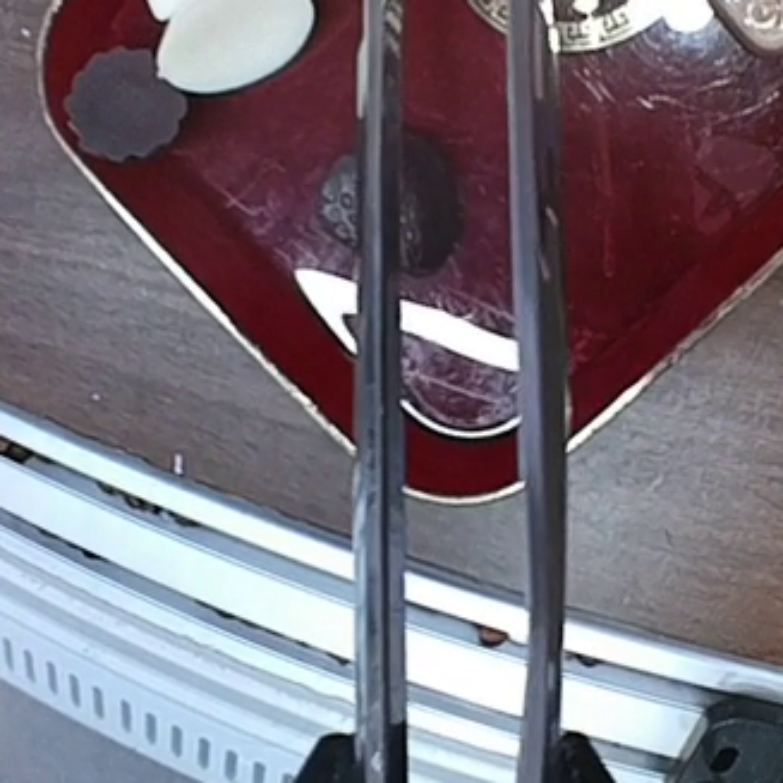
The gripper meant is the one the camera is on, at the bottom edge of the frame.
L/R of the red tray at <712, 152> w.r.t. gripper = Right
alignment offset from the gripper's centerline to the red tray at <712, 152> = Right: 0.058 metres, up: 0.055 metres
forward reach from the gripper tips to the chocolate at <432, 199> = 0.115 metres
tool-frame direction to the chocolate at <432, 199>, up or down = Up
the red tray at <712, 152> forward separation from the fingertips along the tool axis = 0.109 metres
